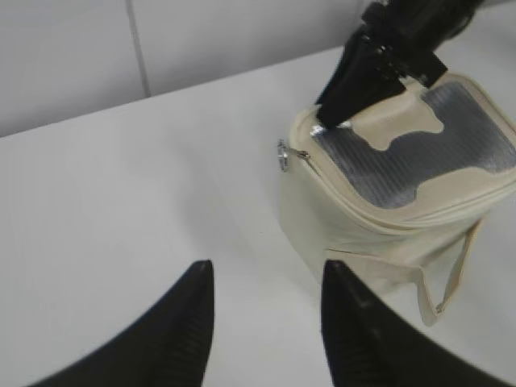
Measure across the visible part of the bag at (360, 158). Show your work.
True size ≈ 18.8 cm
Edge pixels: (295, 120), (478, 228)
Apparent size = √((478 - 295)² + (228 - 120)²) = 212 px
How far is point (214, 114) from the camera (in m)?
0.57
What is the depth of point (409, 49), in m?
0.30
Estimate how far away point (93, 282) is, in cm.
39.7
